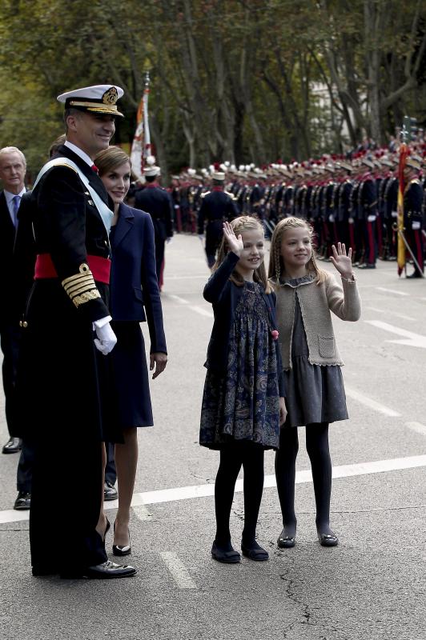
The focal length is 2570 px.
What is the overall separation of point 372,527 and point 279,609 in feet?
7.42

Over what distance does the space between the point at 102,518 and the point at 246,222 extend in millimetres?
1469

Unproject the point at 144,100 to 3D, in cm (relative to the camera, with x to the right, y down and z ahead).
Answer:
(-143, -458, 5356)

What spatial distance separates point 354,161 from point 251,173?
2250 centimetres

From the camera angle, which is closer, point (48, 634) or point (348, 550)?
point (48, 634)

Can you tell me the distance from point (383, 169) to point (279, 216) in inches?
577

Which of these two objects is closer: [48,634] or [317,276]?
[48,634]

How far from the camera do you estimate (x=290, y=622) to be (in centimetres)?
957

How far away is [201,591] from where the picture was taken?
33.9 ft

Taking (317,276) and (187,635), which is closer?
(187,635)

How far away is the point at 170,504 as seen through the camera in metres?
13.3

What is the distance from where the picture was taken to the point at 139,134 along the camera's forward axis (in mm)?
51469

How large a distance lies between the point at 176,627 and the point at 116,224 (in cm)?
277

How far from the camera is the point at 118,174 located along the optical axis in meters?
11.5

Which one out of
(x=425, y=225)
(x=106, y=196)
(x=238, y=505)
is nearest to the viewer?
(x=106, y=196)

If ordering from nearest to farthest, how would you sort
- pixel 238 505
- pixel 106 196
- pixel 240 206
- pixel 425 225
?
1. pixel 106 196
2. pixel 238 505
3. pixel 425 225
4. pixel 240 206

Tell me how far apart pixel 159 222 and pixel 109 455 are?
24819 millimetres

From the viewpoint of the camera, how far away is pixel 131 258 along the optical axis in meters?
11.7

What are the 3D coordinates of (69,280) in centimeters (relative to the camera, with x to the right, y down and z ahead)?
(-57, -16, 1027)

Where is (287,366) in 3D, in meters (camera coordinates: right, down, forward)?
(0.34, 0.21, 11.74)

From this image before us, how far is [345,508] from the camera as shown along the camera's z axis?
1280cm

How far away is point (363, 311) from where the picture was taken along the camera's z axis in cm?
3120

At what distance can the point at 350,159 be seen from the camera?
194 feet
